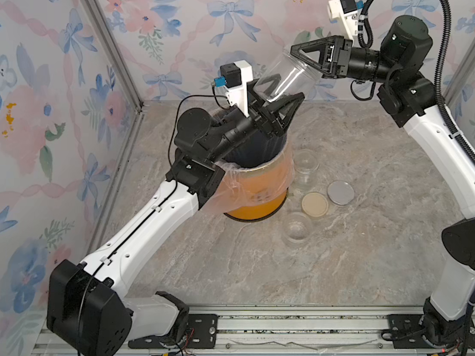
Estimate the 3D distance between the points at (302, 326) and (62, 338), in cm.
52.5
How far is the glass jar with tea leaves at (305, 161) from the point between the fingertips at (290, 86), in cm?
37.2
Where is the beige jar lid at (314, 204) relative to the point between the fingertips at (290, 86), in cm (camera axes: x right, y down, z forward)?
8.8, 29.6, 34.8
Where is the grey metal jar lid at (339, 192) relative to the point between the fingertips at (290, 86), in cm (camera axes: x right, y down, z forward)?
16.9, 26.8, 38.2
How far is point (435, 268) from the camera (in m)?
0.85
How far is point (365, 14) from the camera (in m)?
0.58
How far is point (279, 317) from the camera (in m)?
0.79
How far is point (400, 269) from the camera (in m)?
0.85
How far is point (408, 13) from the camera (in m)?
0.99
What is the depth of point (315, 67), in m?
0.56
